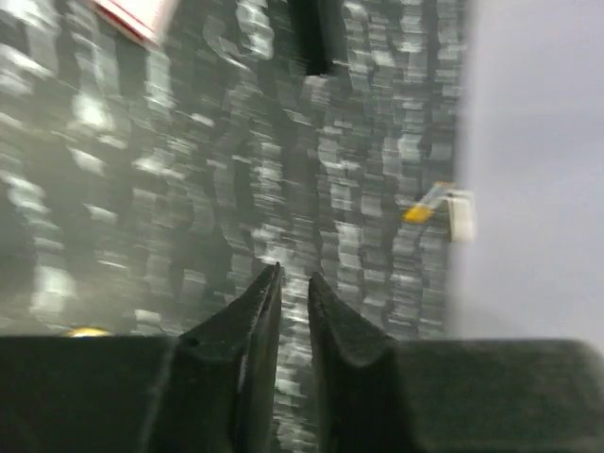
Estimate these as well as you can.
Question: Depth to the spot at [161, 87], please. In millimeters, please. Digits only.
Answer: 260

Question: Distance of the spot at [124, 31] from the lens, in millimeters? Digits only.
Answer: 234

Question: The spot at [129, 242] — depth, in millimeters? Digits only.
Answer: 257

